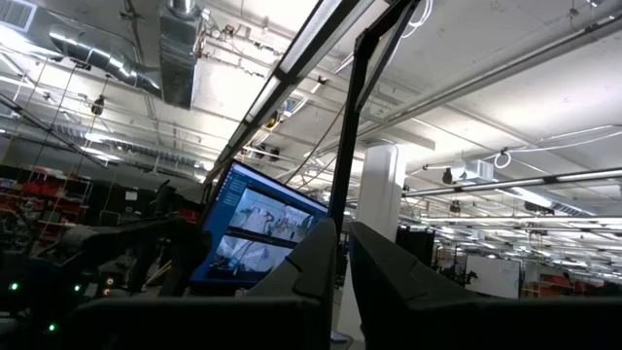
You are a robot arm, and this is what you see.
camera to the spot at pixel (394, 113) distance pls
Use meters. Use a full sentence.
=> The range from the camera to the spot at pixel (394, 113) is 2.07 metres.
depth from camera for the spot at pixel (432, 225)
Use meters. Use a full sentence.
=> The camera depth at the spot at pixel (432, 225) is 4.32 metres.
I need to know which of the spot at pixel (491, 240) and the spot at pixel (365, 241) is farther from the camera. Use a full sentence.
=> For the spot at pixel (491, 240) versus the spot at pixel (365, 241), the deeper object is the spot at pixel (491, 240).
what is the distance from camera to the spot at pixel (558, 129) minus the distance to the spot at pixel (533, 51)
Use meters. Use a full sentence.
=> The difference in camera distance, the spot at pixel (558, 129) minus the spot at pixel (533, 51), is 0.61 metres.
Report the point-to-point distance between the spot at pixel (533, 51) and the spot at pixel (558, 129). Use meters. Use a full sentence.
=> The 3D distance between the spot at pixel (533, 51) and the spot at pixel (558, 129) comes to 0.89 metres.
